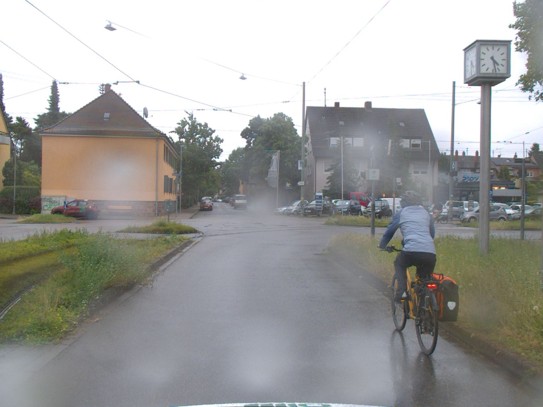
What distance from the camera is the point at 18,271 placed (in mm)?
10510

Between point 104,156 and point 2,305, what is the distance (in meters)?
41.5

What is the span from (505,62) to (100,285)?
9.84 meters

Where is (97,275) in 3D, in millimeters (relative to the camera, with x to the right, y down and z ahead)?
(-2343, 921, 7322)

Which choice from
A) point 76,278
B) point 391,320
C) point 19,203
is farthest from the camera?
point 19,203

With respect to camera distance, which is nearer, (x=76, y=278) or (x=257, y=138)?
(x=76, y=278)

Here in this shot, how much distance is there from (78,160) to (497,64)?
1612 inches

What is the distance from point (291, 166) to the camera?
64.4m

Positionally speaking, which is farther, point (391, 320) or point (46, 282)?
point (46, 282)

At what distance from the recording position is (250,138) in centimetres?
7154

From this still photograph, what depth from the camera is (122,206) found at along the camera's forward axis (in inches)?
1862

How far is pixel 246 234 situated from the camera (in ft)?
81.1

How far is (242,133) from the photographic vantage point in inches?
2833

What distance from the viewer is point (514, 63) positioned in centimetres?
1227

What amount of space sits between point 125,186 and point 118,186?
62cm

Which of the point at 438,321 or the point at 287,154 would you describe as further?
the point at 287,154

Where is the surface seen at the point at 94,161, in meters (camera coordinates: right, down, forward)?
(-15.38, -3.44, 47.13)

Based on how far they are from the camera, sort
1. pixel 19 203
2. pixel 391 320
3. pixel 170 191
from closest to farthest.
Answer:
pixel 391 320
pixel 19 203
pixel 170 191

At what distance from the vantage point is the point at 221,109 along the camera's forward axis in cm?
2647

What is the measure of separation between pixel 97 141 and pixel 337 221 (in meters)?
23.3

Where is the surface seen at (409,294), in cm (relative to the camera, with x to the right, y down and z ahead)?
(149, 94, 594)

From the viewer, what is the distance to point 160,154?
47.7 meters

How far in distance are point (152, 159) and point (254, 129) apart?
85.6 ft
